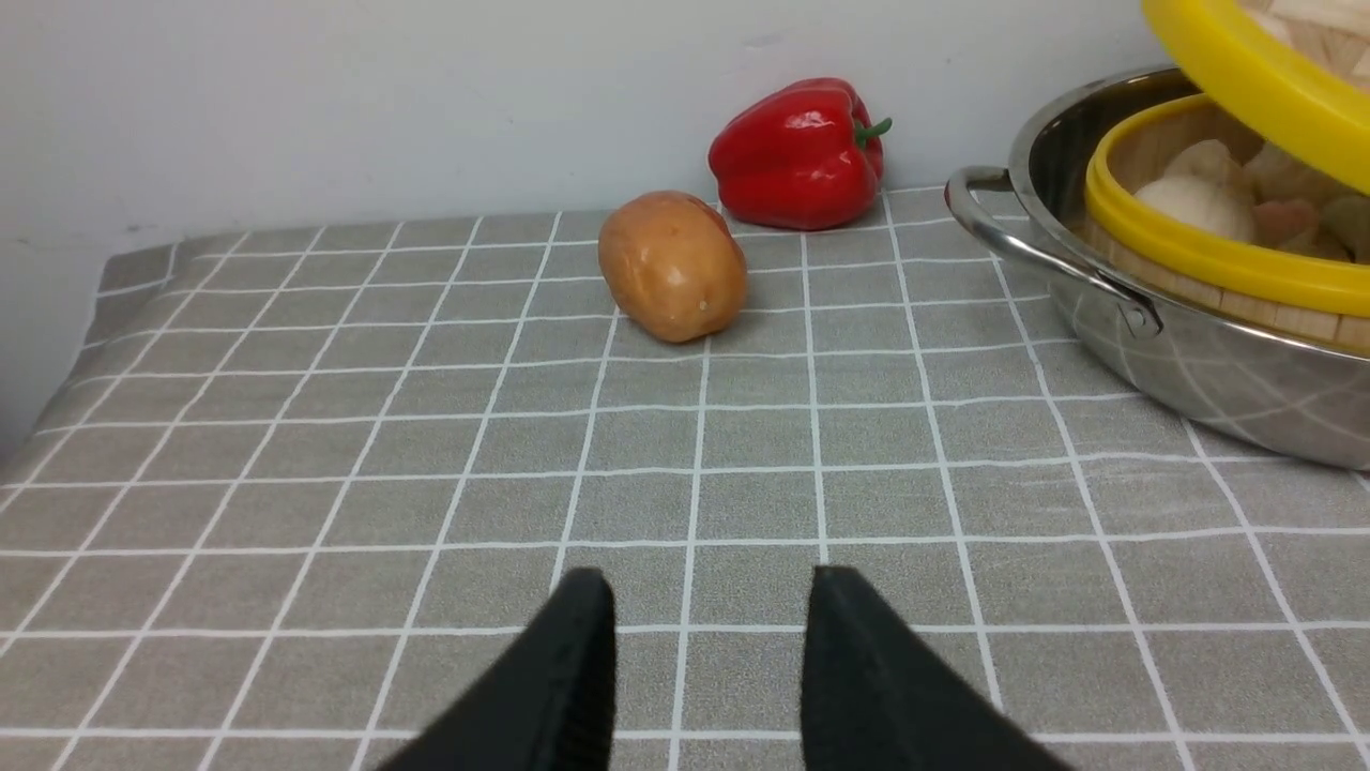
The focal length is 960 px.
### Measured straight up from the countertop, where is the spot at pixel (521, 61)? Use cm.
Its height is 8.6 cm.

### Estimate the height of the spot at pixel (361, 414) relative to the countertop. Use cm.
Its height is 0.0 cm.

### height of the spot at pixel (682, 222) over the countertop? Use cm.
It's 5.4 cm up.

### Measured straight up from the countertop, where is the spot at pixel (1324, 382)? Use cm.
It's 6.1 cm up.

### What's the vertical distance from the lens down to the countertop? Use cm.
It's 24.9 cm up.

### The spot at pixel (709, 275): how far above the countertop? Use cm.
Its height is 4.0 cm.

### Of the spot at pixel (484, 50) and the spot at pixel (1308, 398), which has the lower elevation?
It's the spot at pixel (1308, 398).

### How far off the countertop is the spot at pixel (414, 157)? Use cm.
Its height is 3.6 cm.

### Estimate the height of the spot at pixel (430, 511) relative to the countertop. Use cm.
It's 0.0 cm up.

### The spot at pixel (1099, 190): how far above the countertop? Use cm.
It's 8.4 cm up.

